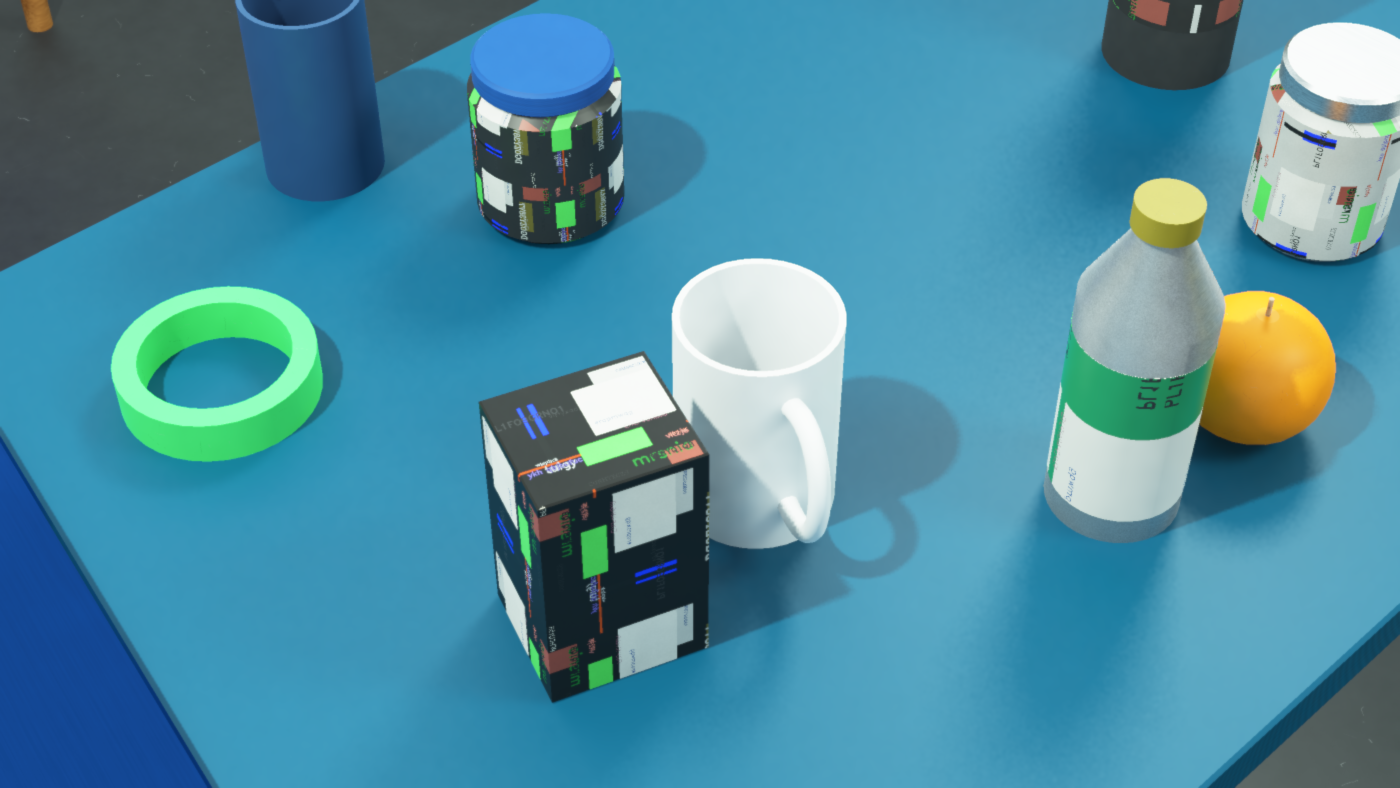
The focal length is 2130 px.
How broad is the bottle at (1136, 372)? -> 6.2 centimeters
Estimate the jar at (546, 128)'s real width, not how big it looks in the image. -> 7.8 centimeters
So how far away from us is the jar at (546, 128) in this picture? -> 108.0 centimeters
